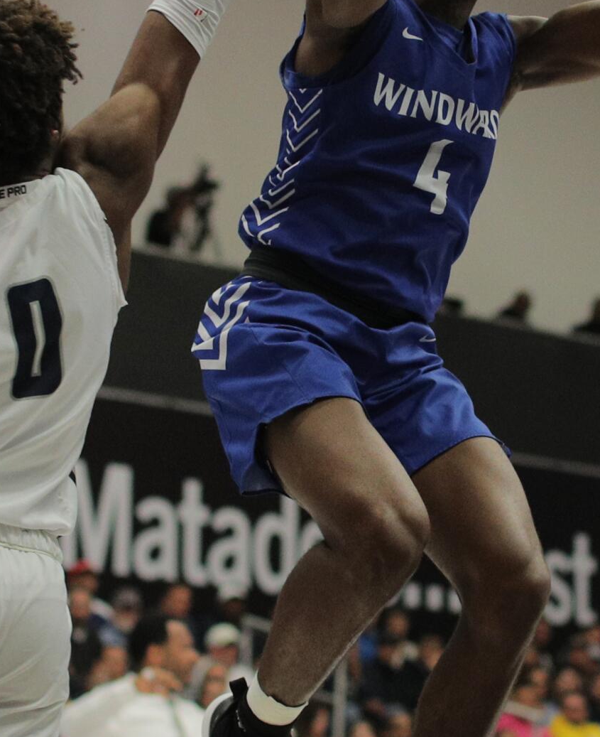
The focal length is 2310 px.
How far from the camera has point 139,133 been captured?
4269 mm

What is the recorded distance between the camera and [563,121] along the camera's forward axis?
2354 centimetres

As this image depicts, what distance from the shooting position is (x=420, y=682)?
1638 cm

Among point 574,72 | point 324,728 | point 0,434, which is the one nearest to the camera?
point 0,434

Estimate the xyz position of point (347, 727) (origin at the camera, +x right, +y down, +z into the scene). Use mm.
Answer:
(320, 2429, 15751)

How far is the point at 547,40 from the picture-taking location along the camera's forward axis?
493 centimetres

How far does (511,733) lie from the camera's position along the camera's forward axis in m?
15.3

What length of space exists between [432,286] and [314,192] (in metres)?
0.31

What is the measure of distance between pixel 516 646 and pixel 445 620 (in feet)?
44.5

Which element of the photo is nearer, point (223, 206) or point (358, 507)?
point (358, 507)

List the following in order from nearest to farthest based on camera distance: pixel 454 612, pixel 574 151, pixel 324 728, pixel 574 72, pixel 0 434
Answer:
pixel 0 434, pixel 574 72, pixel 324 728, pixel 454 612, pixel 574 151

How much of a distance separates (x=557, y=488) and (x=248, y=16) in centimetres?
524

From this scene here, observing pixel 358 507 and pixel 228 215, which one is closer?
pixel 358 507

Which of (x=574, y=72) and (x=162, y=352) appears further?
(x=162, y=352)

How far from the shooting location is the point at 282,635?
4421mm

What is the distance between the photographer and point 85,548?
15582 mm

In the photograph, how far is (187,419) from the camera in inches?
652

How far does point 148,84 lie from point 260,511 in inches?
503

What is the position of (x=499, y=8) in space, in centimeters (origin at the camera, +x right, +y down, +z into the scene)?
(178, -321, 2071)

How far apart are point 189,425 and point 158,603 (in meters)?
1.38

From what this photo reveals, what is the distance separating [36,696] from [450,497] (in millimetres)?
917

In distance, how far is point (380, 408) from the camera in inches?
180

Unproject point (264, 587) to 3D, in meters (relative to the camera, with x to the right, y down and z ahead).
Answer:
(-0.26, 1.58, 16.74)
